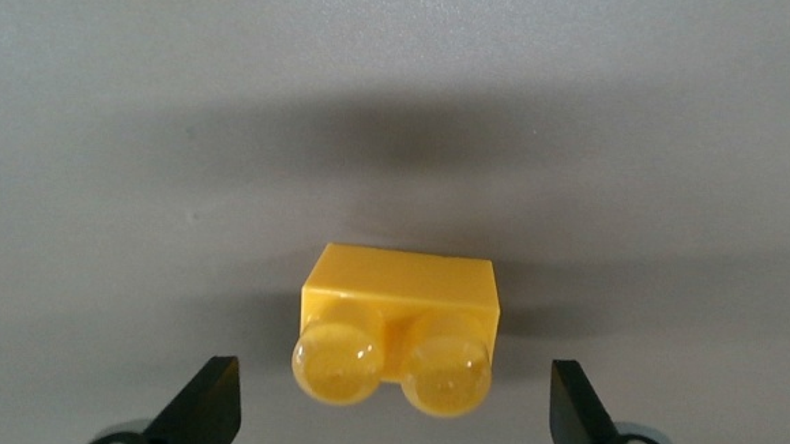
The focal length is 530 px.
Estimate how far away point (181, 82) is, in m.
0.183
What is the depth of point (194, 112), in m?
0.185
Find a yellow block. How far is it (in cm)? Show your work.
Pixel: (409, 319)
Opposite edges: (301, 319), (493, 341)
Apparent size = √((493 - 301)² + (341 - 319)²) = 193 px
Real size ≈ 6.0 cm
Distance = focal length · real size / apparent size = 530 · 6.0 / 193 = 16.5 cm
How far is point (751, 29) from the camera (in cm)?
17.6
